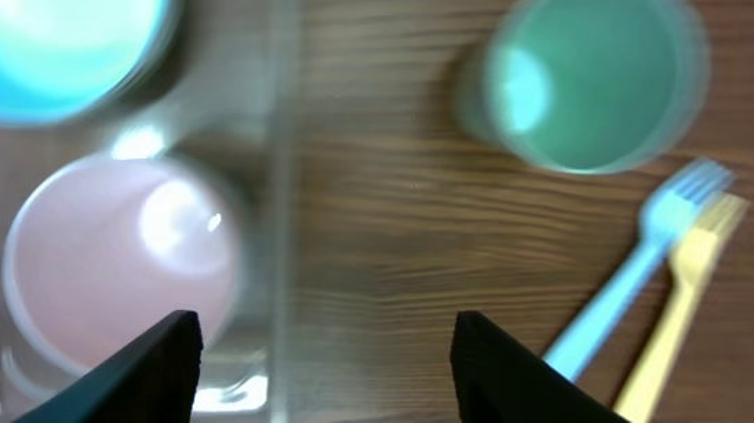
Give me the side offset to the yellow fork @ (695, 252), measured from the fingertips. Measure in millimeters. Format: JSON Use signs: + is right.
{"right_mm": 220}
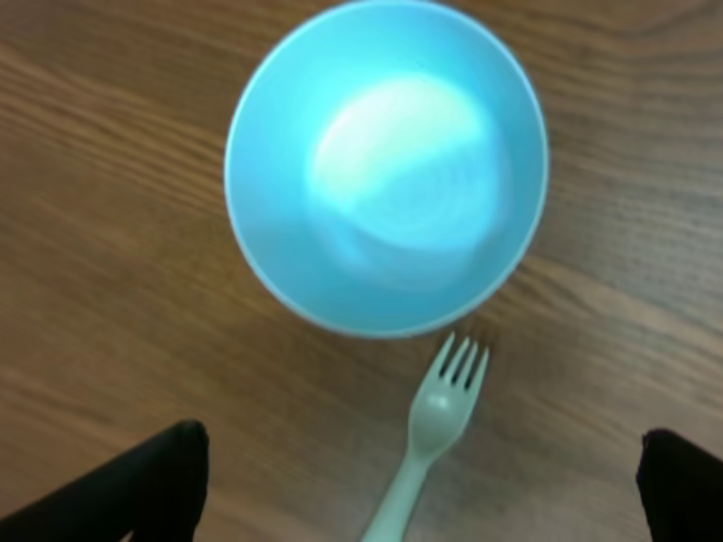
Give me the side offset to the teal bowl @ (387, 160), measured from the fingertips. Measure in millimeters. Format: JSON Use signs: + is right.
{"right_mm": -17}
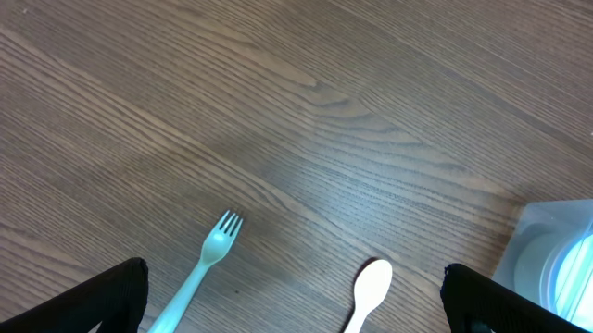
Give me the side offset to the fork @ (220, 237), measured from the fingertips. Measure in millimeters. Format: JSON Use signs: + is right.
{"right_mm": -75}
